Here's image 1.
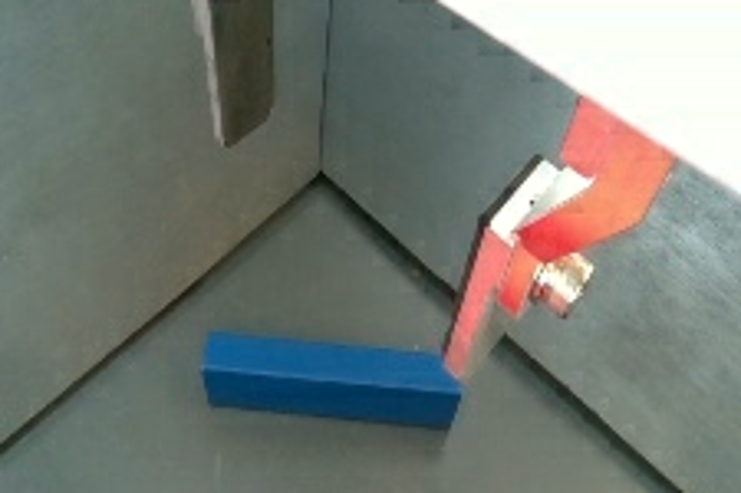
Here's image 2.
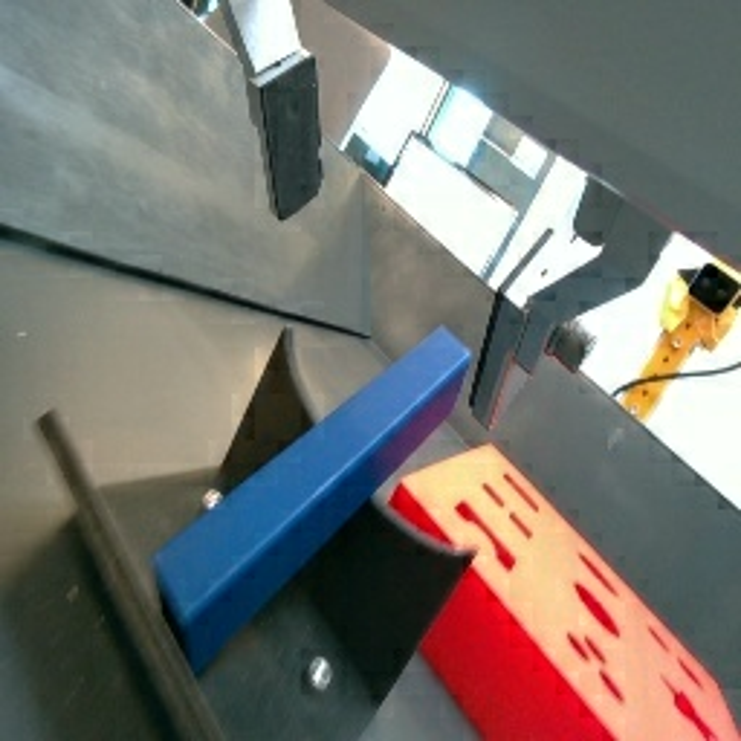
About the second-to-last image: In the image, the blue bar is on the left.
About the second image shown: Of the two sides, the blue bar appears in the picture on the left.
